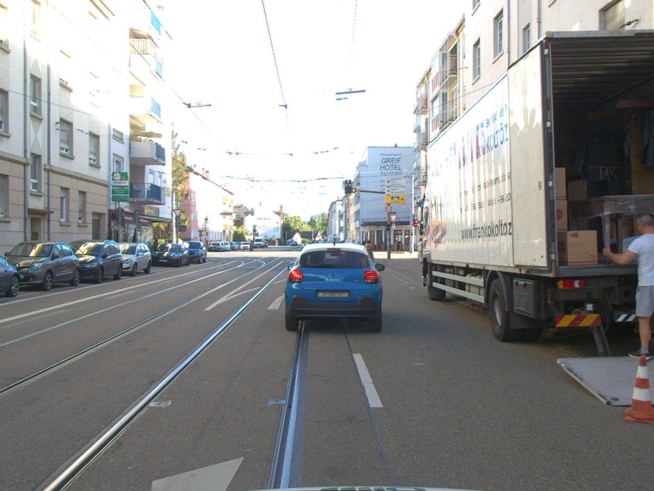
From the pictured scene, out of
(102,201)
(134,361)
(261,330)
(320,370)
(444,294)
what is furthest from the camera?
(102,201)

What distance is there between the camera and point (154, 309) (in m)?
15.2

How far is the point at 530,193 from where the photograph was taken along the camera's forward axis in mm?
8699

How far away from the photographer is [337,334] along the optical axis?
36.8ft

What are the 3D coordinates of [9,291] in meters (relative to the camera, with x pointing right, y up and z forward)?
(-9.05, -1.25, 18.99)

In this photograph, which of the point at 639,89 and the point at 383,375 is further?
the point at 639,89

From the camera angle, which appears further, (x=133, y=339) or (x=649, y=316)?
(x=133, y=339)

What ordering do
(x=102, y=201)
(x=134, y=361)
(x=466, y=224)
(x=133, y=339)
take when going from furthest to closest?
(x=102, y=201) → (x=466, y=224) → (x=133, y=339) → (x=134, y=361)

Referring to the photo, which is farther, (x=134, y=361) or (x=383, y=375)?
(x=134, y=361)

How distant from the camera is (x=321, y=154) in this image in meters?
32.6

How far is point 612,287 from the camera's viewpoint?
8.32 meters

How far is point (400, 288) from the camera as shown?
22.8 metres

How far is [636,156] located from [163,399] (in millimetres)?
8105

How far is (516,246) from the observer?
925 centimetres

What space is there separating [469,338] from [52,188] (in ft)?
84.9

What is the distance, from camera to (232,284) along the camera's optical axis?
2424 cm

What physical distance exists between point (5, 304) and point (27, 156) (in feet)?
42.3

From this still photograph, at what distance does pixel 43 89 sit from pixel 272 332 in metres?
24.1

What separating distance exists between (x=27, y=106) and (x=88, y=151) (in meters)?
7.66

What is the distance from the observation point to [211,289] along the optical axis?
22.0m

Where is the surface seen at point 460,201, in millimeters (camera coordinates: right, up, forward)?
(2750, 855, 13485)

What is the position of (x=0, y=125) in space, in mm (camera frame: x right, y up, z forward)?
(-13216, 4625, 26904)

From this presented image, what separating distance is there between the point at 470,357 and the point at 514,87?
3627mm
